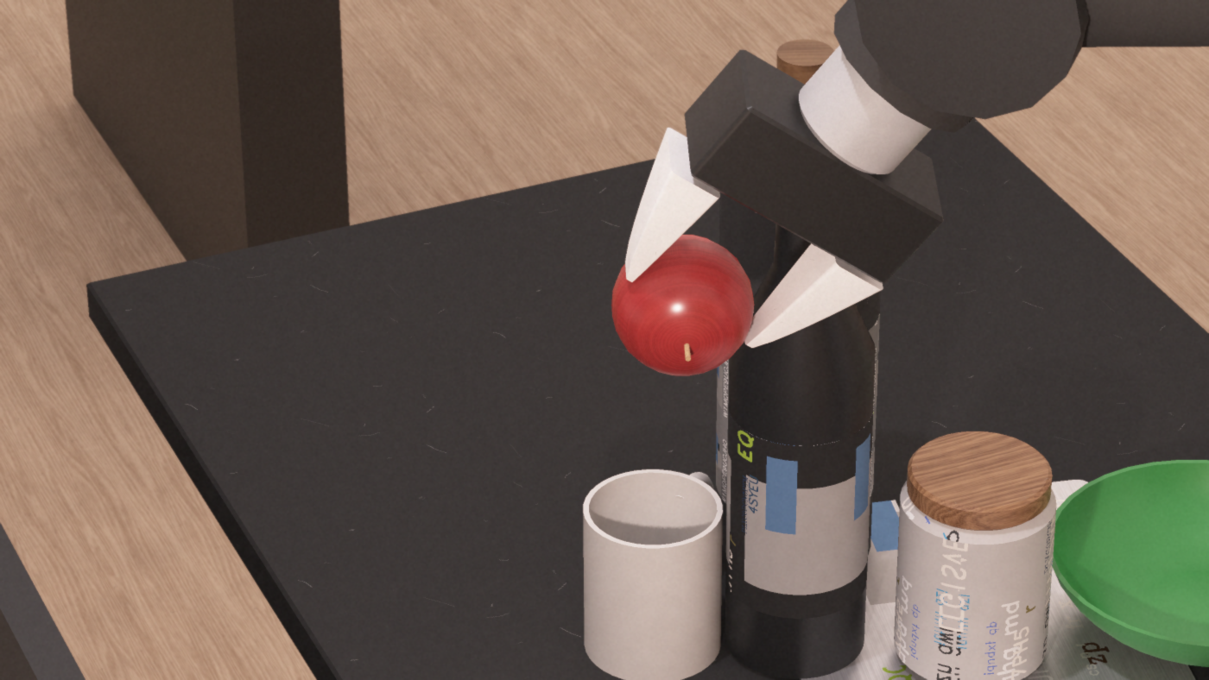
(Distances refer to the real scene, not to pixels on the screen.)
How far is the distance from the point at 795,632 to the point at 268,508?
340 mm

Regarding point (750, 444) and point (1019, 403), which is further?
point (1019, 403)

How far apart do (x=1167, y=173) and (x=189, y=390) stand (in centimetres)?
216.7

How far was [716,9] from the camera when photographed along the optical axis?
4.657 metres

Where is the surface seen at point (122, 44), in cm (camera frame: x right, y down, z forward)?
(-52.0, -31.9, 420.9)

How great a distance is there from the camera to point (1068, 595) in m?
2.094

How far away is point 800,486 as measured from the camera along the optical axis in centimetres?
202.7

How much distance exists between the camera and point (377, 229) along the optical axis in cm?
250.7

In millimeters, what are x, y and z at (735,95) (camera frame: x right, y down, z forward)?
(59, -111, 1768)

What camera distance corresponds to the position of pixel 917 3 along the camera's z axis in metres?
1.698

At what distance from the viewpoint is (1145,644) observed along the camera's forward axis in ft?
6.762

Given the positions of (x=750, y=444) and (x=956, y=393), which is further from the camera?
(x=956, y=393)

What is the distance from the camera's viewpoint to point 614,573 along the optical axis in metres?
2.064

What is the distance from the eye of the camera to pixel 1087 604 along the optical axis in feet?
6.811

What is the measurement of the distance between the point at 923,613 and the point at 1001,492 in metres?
0.082

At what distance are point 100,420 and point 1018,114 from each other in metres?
1.161

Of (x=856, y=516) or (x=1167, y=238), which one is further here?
(x=1167, y=238)
